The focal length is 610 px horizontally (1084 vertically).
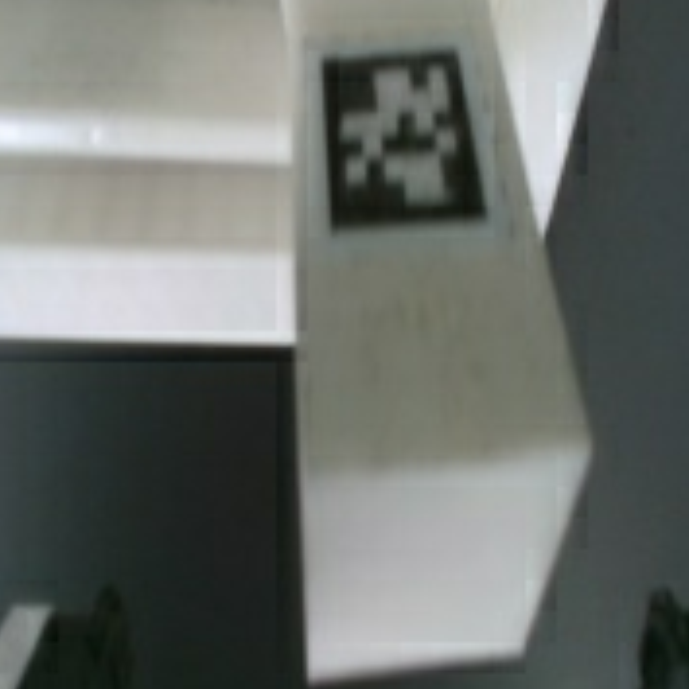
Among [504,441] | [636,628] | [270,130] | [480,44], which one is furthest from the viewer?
[636,628]

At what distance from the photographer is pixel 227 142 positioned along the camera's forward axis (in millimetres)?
140

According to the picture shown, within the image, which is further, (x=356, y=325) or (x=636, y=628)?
(x=636, y=628)

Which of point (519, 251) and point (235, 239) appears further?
point (235, 239)

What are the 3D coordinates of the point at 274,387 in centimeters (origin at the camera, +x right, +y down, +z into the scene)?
(-2.5, 0.9, 22.3)

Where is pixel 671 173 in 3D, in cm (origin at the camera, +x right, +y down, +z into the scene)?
(9.7, -2.9, 18.3)

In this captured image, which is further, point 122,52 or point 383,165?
point 122,52

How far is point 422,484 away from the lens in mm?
68

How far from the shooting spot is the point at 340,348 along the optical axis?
0.238 feet

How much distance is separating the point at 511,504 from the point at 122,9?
12.1 centimetres

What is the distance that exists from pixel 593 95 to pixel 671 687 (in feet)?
0.38

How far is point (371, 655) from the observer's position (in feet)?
0.28

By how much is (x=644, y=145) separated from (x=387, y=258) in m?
0.13

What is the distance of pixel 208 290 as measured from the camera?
0.494ft

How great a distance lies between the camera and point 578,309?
21.0 centimetres

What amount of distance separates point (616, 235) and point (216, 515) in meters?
0.17

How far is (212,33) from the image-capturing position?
14.8 centimetres

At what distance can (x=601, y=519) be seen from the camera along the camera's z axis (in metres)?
0.27

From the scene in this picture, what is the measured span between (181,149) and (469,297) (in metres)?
0.09

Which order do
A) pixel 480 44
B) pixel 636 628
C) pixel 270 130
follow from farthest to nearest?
pixel 636 628 > pixel 270 130 > pixel 480 44

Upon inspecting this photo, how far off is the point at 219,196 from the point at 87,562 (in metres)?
0.17

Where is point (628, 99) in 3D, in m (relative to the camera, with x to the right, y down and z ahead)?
(0.079, -0.038, 0.170)

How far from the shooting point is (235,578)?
28.7cm
